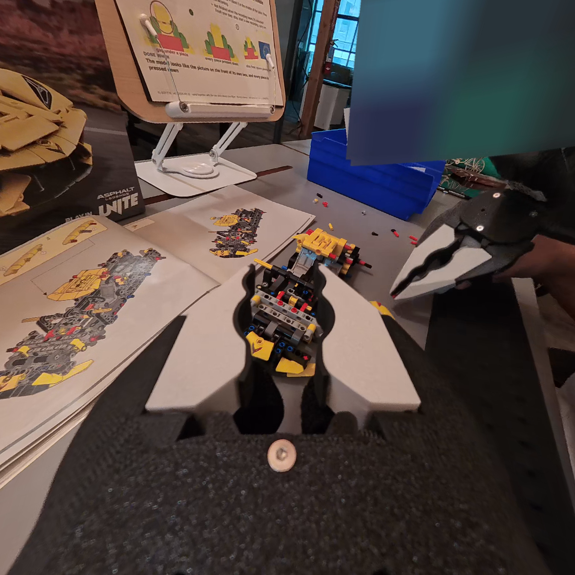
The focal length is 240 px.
Q: Tell me whether the surface at (7,338) is closer to the camera than the surface at (54,232). Reply YES or NO.
A: YES
Q: Quick one: depth of the half-built yellow-and-black car near (295,305) in cm?
A: 25.9
Q: I'd like the distance from the camera to the surface at (216,89). In cm, please.
A: 37.7
Q: Depth to the surface at (443,221), please. In cm, please.
A: 28.5
Q: Which of these is closer to the viewer: the surface at (274,17) or the surface at (169,517)?
A: surface at (169,517)
Q: Length of the straight line joining the half-built yellow-and-black car near (295,305) and the surface at (7,338) in cm?
A: 24.4
Q: How far away does the surface at (43,272) sit from the point where this was shot in cm?
A: 23.8
